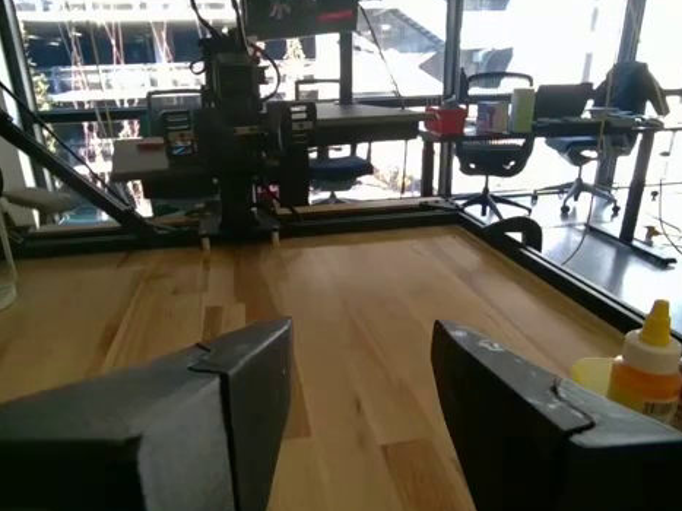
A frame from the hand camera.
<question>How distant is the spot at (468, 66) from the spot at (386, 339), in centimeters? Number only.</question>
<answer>370</answer>
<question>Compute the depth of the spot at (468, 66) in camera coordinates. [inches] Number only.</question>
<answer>146</answer>
